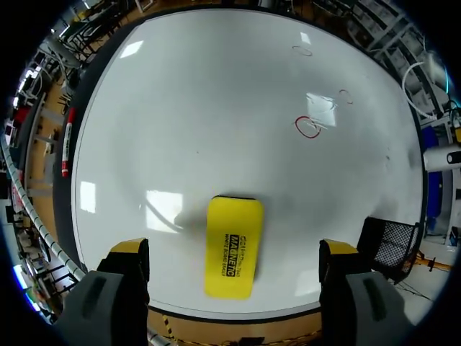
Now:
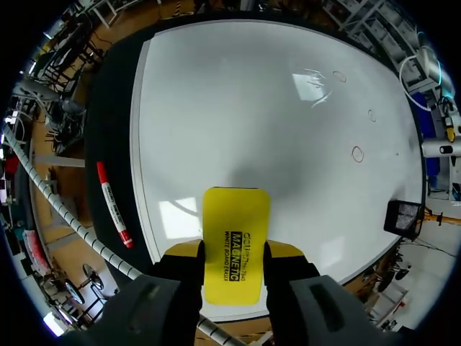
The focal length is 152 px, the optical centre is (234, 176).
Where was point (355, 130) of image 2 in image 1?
[308, 99]
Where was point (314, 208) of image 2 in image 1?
[207, 175]
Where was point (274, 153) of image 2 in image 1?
[174, 102]
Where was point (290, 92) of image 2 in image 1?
[220, 55]
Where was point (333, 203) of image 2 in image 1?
[243, 178]
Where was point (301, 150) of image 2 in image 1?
[206, 102]
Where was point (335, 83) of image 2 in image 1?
[291, 54]
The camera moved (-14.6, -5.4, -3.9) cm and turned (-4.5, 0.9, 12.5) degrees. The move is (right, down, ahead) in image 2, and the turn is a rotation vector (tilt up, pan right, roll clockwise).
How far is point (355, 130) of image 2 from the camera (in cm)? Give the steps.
Same point in image 1: (308, 99)
Lens distortion: too large to triangulate
Depth ≈ 19.9 cm
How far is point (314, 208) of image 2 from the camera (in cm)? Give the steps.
Same point in image 1: (207, 175)
Lens distortion: too large to triangulate
Depth ≈ 19.3 cm
